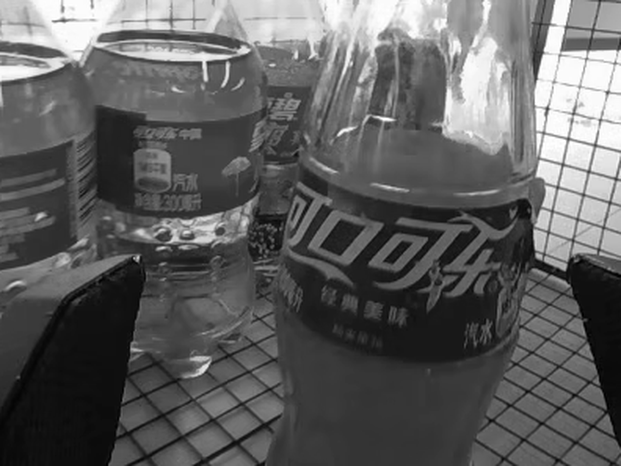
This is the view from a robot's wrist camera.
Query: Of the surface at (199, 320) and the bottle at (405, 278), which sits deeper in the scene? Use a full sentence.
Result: Between the bottle at (405, 278) and the surface at (199, 320), the one that lies farther from the camera is the surface at (199, 320).
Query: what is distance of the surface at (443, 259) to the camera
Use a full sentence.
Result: The image puts the surface at (443, 259) at a depth of 0.111 metres.
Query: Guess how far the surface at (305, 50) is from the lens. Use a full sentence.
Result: Along the camera's viewing axis, the surface at (305, 50) is 0.252 metres out.
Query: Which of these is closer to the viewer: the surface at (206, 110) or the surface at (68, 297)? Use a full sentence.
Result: In the comparison between the surface at (206, 110) and the surface at (68, 297), the closer to the camera is the surface at (68, 297).
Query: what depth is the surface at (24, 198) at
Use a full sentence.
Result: The distance from the camera to the surface at (24, 198) is 0.150 metres.
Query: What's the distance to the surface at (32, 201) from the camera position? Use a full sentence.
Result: From where the picture was taken, the surface at (32, 201) is about 0.152 metres away.
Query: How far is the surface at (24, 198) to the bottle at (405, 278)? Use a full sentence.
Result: A string stretched from the surface at (24, 198) to the bottle at (405, 278) would measure 0.096 metres.
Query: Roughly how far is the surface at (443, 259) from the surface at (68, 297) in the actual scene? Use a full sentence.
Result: A straight line from the surface at (443, 259) to the surface at (68, 297) would be 0.064 metres long.
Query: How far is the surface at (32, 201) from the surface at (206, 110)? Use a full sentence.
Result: Measured in 3D, the distance from the surface at (32, 201) to the surface at (206, 110) is 0.059 metres.
